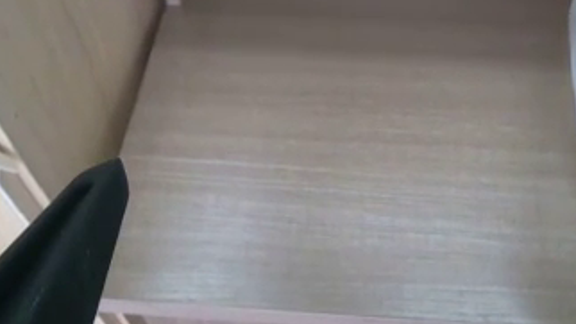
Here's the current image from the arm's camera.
Could you tell me how far apart point column 77, row 156 and point column 49, row 242 really are?
A: 0.273 m
B: 0.412 m
B: 0.412 m
How far from the camera would you say point column 430, row 154 is?
A: 0.837 m
B: 0.517 m
B: 0.517 m
depth of point column 553, row 221
A: 0.882 m
B: 1.628 m
C: 0.259 m
D: 0.478 m
D: 0.478 m
